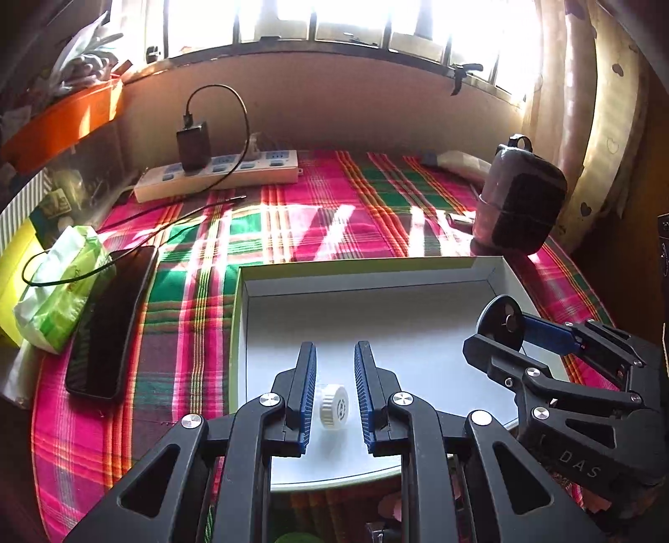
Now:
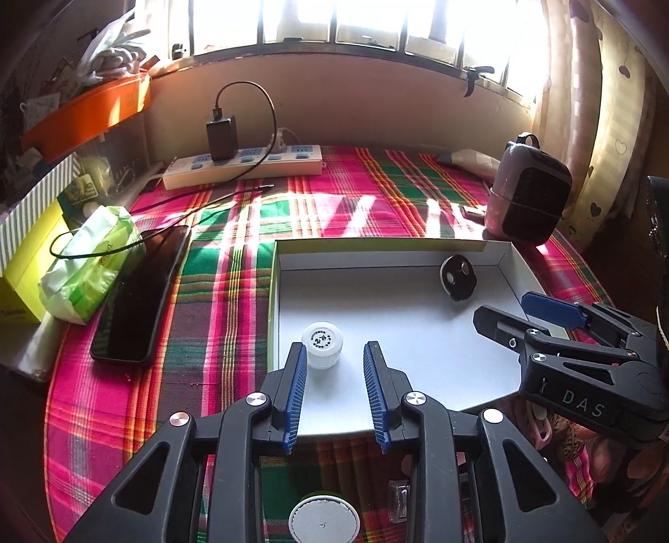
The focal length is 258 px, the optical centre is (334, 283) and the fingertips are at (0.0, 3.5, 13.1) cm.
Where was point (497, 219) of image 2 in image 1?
[487, 228]
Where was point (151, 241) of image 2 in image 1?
[120, 263]
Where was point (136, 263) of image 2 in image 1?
[105, 287]
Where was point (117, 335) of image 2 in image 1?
[93, 362]
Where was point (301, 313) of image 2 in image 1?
[270, 345]
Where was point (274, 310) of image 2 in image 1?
[238, 345]
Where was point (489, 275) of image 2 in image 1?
[478, 291]
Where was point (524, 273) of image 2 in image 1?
[515, 288]
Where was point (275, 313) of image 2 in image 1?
[240, 347]
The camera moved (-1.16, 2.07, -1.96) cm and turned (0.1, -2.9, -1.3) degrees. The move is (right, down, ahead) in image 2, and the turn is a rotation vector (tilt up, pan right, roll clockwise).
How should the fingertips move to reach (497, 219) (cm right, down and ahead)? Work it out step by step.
Same point in image 1: (487, 228)
Lens distortion: too large to triangulate
Depth: about 26.6 cm
Right of the camera: about 20.2 cm
Down from the camera: about -7.9 cm
From the fingertips = (right, down, depth) - fingertips = (20.2, -7.9, 26.6) - (0.0, 3.5, 13.1) = (20.2, -11.4, 13.5) cm
If I closed now, would that point be between the fingertips? no
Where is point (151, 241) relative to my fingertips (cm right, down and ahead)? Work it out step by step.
Same point in image 1: (120, 263)
Lens distortion: too large to triangulate
Depth: about 23.1 cm
Right of the camera: about -20.3 cm
Down from the camera: about -4.7 cm
From the fingertips = (right, down, depth) - fingertips = (-20.3, -4.7, 23.1) - (0.0, 3.5, 13.1) = (-20.3, -8.2, 10.0) cm
If I closed now, would that point be between the fingertips? no
